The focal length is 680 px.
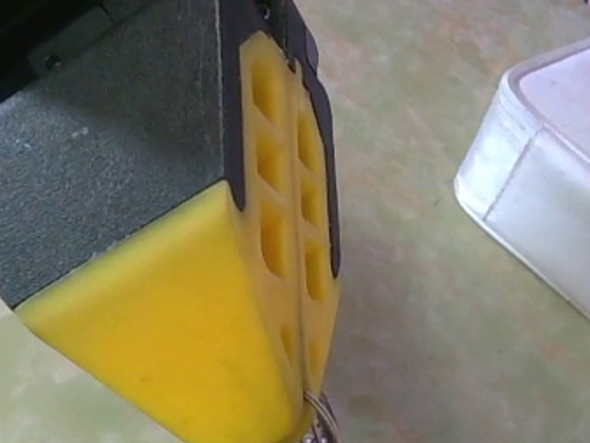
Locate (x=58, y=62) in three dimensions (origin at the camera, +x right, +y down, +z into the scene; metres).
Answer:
(-0.038, -0.025, 0.110)

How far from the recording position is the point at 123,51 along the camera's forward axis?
9.9 cm

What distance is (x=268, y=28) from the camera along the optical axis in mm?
112

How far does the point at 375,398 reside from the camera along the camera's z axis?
0.37 metres

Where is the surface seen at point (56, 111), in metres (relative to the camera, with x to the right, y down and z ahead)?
(-0.035, -0.016, 0.100)

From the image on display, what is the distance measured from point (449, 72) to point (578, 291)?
0.26 metres

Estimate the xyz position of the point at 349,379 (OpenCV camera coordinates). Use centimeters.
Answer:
(3.0, 8.7, 37.5)

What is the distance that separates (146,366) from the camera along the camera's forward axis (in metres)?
0.09

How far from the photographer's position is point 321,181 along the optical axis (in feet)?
0.42

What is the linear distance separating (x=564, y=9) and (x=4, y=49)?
769 mm

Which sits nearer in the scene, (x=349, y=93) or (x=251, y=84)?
(x=251, y=84)

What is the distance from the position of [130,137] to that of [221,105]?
0.046 ft

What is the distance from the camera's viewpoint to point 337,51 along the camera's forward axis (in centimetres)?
60.6

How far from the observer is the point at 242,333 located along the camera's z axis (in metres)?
0.09

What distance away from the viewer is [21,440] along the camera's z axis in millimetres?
313

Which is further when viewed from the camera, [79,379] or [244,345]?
[79,379]

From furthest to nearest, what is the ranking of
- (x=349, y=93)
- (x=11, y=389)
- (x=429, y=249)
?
(x=349, y=93) → (x=429, y=249) → (x=11, y=389)

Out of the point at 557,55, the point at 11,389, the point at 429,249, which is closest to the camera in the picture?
the point at 11,389

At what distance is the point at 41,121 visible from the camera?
10.1 cm

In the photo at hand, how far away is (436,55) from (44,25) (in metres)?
0.56

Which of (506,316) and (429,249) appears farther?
(429,249)

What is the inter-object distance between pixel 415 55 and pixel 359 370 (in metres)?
0.35

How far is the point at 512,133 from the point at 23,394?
325mm
